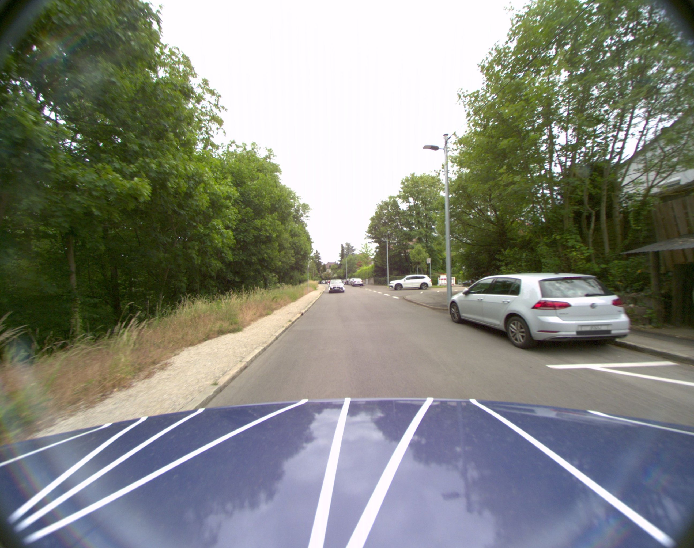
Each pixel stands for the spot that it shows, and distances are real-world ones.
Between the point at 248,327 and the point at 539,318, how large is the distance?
7615 millimetres

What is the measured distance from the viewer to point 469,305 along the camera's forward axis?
21.3 ft

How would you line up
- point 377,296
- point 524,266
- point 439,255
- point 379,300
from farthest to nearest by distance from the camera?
point 439,255
point 377,296
point 379,300
point 524,266

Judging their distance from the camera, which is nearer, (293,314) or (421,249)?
(293,314)

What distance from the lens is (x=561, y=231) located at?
26.7 ft

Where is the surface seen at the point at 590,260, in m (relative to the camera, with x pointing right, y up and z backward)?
(8.39, 0.57, -8.43)

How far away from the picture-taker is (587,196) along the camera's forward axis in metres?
8.05

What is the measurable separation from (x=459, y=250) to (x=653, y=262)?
10220 mm

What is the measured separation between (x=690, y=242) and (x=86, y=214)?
12.4 metres

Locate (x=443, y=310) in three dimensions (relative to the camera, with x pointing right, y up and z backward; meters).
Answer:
(3.90, -1.39, -10.01)

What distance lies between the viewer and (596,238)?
814 centimetres

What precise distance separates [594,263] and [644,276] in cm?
108

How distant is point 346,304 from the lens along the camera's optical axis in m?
15.2

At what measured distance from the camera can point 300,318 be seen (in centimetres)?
989

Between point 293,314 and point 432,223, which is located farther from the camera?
point 432,223

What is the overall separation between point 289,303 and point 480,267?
1261 centimetres

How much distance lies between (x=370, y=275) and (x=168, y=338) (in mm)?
43007

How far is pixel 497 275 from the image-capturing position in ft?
43.7

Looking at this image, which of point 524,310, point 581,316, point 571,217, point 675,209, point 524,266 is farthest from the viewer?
point 524,266

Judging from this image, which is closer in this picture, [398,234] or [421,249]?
[421,249]

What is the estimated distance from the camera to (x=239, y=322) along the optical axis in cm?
790

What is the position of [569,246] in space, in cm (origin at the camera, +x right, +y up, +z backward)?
(730, 101, -806)

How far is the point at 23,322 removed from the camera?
5825mm
